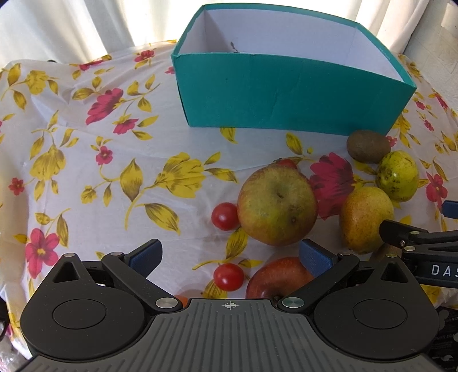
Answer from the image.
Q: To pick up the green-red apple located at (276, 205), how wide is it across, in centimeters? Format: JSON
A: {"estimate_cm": 6.5}
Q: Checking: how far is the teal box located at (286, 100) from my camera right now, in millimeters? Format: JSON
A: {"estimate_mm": 214}
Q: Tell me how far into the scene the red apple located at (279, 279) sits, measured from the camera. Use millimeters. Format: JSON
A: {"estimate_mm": 142}
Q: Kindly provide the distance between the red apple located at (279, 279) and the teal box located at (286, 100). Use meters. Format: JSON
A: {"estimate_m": 0.179}
